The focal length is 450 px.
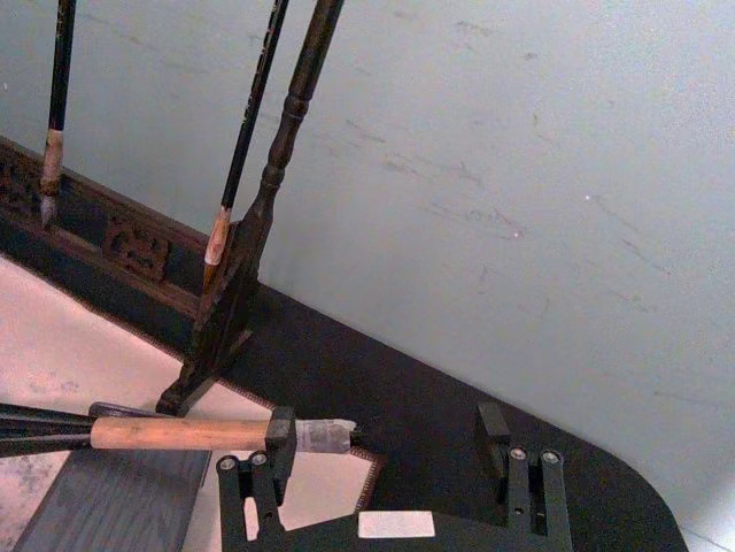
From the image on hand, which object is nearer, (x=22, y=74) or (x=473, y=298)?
(x=473, y=298)

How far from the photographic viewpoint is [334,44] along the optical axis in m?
0.381

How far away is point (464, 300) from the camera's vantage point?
0.428 m

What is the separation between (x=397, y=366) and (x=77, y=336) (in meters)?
0.264

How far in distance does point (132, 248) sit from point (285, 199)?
170 millimetres

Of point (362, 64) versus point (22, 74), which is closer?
point (362, 64)

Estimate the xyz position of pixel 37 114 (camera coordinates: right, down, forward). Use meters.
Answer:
(-0.357, -0.177, 0.488)

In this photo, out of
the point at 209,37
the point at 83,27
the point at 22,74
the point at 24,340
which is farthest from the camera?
the point at 22,74

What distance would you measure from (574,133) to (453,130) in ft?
0.314

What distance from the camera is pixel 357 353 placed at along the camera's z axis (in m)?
0.427

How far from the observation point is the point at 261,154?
434 millimetres

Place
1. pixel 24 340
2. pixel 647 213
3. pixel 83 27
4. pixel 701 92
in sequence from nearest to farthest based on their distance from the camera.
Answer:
pixel 24 340
pixel 701 92
pixel 647 213
pixel 83 27

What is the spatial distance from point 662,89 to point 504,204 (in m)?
0.138

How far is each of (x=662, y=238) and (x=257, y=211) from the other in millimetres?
319

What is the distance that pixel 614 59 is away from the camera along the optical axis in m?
0.332

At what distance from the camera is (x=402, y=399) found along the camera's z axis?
0.391 meters

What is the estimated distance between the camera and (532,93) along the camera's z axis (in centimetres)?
35.4

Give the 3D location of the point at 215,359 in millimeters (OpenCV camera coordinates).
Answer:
(-101, 56, 306)

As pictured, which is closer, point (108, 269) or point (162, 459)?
point (162, 459)

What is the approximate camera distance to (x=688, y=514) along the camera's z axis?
438 mm

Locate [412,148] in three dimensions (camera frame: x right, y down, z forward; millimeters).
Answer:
(42, -111, 394)

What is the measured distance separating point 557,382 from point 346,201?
26.4cm

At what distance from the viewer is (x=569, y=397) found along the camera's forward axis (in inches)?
16.98
